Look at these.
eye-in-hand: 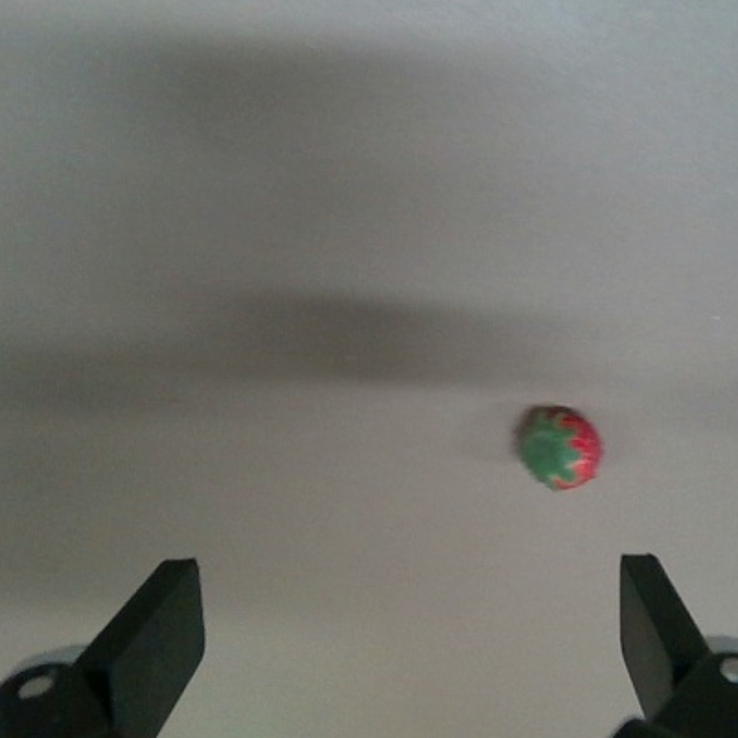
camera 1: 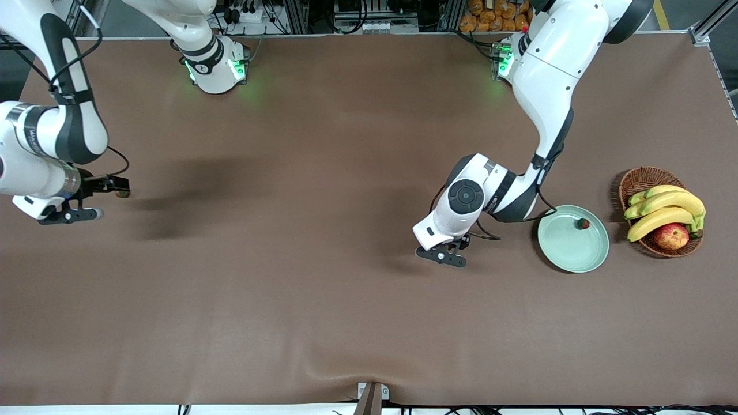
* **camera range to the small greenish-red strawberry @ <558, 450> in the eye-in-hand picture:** 11.1 in
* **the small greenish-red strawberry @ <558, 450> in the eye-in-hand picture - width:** 1.5 in
